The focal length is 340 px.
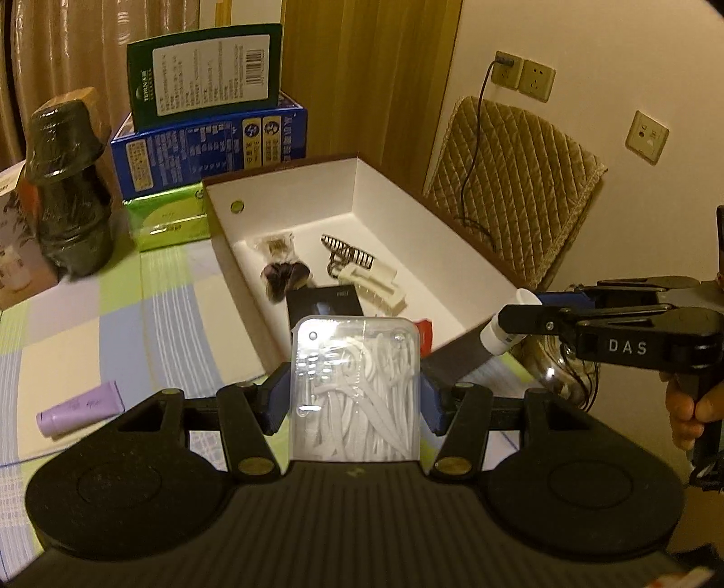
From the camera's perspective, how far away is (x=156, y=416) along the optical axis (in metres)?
0.077

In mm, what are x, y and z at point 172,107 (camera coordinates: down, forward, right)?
(-232, 340, -234)

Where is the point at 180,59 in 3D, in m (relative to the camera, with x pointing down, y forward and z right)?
(-0.281, 0.300, -0.214)

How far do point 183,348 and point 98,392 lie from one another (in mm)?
118

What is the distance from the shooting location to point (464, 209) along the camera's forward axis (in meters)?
0.850

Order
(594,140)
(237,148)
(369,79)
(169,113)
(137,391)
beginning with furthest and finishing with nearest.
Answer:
(369,79) → (594,140) → (237,148) → (169,113) → (137,391)

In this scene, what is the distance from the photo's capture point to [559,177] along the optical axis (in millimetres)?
610

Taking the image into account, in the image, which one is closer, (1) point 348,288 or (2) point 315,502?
(2) point 315,502

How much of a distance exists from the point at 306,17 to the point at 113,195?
1.575 ft

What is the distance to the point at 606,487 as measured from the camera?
43mm

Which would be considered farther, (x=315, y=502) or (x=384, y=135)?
(x=384, y=135)

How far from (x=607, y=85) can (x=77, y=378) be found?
1031 mm

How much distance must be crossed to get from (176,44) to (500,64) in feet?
2.411

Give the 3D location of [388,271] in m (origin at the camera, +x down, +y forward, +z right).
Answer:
(-0.023, 0.425, 0.041)

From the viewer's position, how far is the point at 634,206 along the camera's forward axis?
528mm

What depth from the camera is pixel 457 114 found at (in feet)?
2.512

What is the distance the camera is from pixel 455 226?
1.255 feet

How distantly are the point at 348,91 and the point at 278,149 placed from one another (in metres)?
0.339

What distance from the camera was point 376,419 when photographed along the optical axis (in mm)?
123

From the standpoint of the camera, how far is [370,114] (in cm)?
74.5

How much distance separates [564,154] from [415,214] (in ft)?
1.456

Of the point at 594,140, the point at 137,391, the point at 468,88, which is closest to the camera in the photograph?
the point at 137,391

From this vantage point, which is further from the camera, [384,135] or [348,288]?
[384,135]
